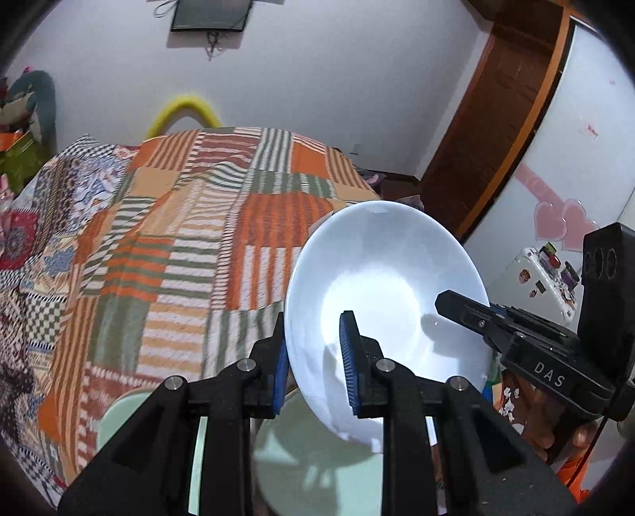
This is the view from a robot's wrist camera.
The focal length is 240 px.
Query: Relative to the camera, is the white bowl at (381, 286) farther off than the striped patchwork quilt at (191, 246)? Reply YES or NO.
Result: NO
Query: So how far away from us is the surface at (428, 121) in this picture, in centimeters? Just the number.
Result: 179.1
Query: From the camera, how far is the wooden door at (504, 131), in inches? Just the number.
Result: 50.8
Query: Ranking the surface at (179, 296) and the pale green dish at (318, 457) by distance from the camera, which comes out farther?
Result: surface at (179, 296)
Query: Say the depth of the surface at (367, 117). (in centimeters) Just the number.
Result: 158.4
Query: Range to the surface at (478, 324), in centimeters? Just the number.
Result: 12.9
